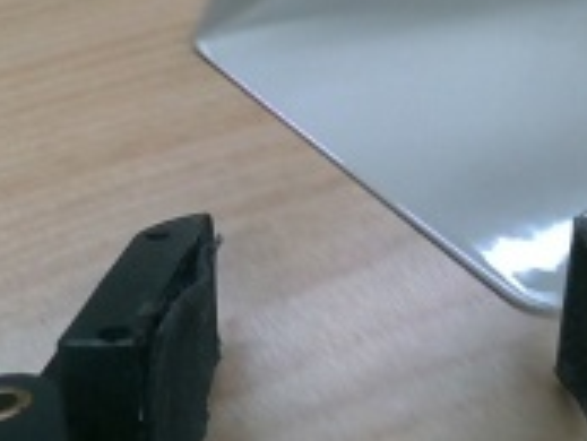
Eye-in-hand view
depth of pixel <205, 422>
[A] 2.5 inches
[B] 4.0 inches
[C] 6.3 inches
B

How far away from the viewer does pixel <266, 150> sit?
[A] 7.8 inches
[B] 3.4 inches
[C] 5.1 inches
C

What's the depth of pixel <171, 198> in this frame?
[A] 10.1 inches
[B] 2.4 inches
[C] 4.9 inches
C

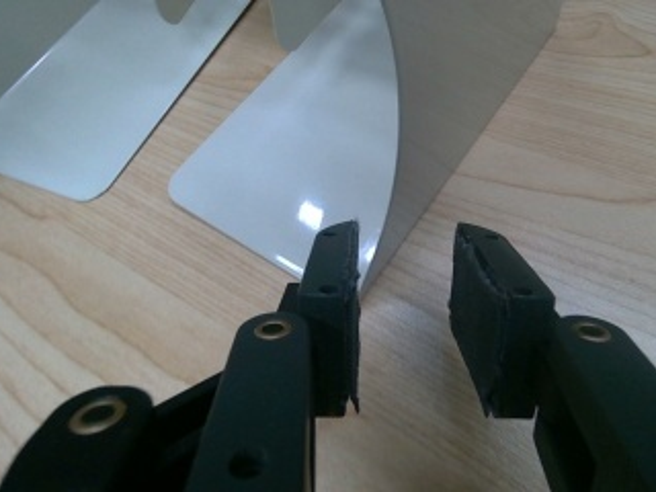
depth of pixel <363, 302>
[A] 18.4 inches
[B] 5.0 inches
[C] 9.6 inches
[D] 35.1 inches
B

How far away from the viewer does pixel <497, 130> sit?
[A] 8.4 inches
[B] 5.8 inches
B

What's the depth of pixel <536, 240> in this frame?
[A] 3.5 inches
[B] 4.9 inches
B

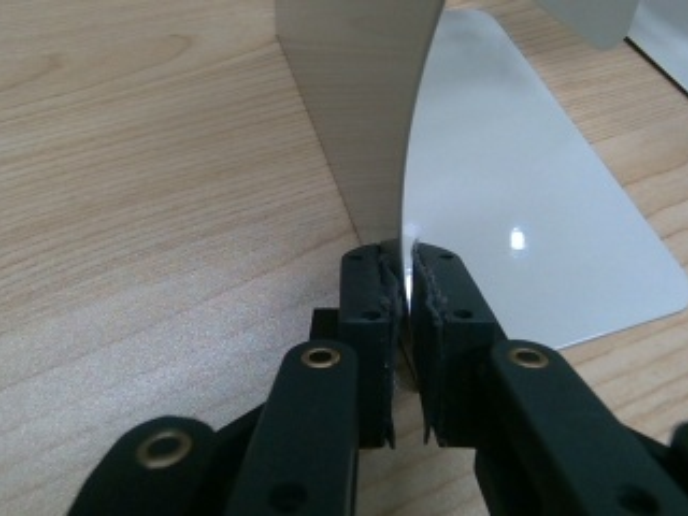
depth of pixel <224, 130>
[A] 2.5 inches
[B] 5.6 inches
B

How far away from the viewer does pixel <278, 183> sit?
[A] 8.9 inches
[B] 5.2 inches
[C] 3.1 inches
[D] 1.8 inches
B

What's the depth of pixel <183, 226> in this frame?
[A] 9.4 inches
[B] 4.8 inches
B

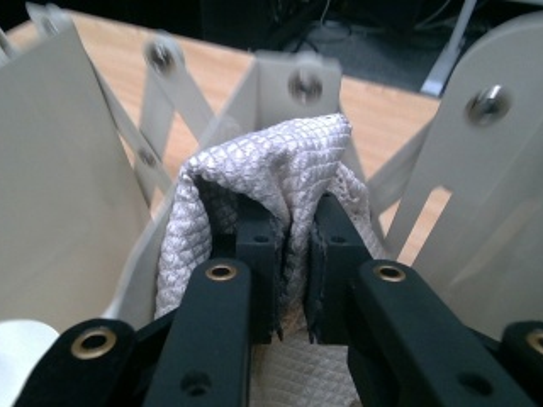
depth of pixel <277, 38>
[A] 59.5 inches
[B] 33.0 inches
A

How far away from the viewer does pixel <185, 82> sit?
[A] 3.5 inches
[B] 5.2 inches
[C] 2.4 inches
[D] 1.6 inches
B

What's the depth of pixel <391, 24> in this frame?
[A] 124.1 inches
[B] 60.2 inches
B

